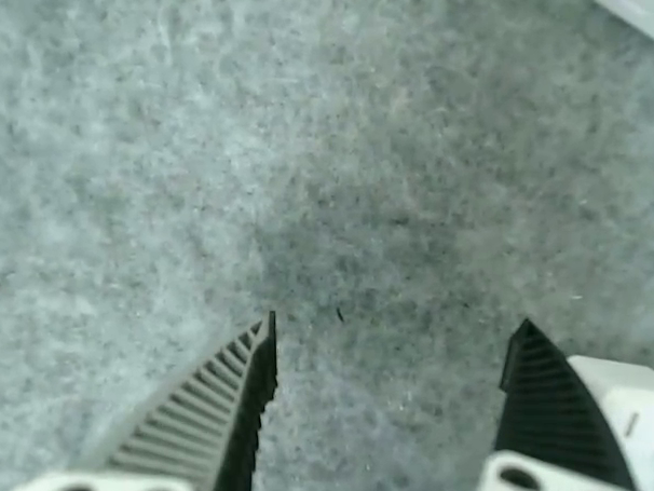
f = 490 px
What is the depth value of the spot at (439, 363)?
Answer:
Its depth is about 5.2 in.
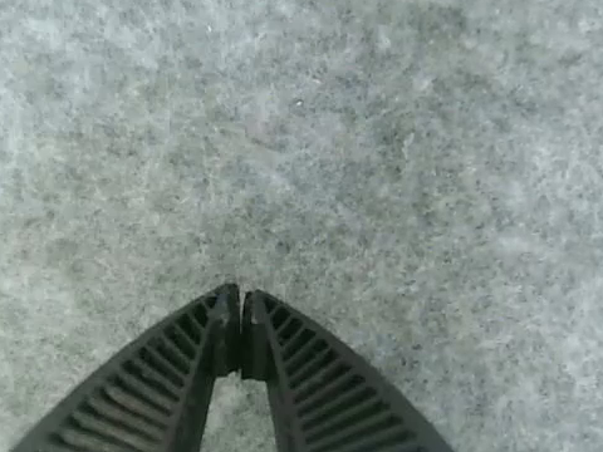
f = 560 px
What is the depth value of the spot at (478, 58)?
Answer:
Its depth is about 5.8 in.
